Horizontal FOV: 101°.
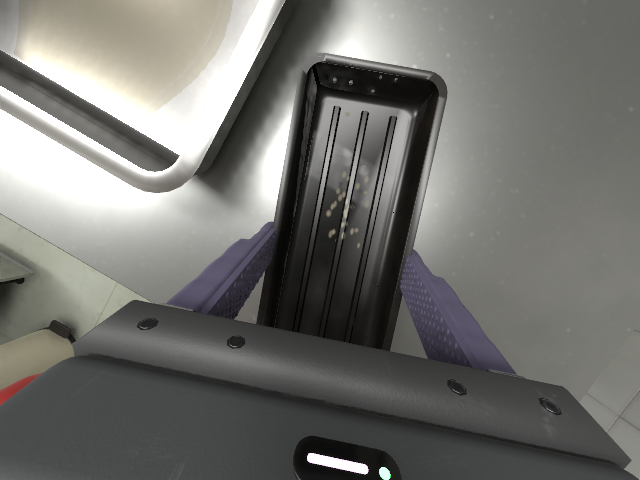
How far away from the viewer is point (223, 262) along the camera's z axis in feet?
0.42

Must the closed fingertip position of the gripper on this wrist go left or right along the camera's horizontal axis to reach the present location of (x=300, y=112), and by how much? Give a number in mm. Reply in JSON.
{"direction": "left", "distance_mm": 28}

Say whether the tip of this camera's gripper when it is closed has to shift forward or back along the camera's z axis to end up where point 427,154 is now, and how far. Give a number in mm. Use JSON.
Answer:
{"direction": "back", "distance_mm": 27}

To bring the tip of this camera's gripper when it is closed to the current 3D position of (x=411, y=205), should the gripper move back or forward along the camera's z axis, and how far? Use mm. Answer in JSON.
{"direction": "back", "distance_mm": 20}

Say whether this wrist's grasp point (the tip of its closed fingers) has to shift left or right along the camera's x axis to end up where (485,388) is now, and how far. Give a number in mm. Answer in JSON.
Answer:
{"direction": "right", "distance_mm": 29}

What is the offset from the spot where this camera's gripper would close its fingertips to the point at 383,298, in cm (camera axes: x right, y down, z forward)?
(3.6, 3.9, 0.1)

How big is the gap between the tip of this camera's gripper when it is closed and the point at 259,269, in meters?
0.07

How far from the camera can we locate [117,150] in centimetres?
19.6

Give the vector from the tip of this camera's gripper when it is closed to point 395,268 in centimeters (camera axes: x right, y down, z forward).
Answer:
(4.1, 1.4, -1.2)

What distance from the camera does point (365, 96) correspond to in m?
0.20

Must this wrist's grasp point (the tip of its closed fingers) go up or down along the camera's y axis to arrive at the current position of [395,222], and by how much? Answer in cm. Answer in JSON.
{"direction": "up", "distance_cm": 2.1}

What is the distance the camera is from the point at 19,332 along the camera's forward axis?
1.22m

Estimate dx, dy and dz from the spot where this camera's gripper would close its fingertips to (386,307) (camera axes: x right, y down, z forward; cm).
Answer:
(3.6, 4.4, -0.8)

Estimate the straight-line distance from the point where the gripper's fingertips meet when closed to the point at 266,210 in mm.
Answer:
87

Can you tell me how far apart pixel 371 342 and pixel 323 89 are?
0.20 meters

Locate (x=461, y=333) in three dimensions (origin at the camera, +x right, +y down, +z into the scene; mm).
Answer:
(58, 39, 109)

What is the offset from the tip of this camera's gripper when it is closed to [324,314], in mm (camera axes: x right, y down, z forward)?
(-11, 54, 10)

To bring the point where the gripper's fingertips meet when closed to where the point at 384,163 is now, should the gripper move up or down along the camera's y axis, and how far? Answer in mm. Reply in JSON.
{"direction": "up", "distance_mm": 67}

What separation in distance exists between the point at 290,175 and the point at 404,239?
0.306ft

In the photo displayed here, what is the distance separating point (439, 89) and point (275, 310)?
0.20 metres
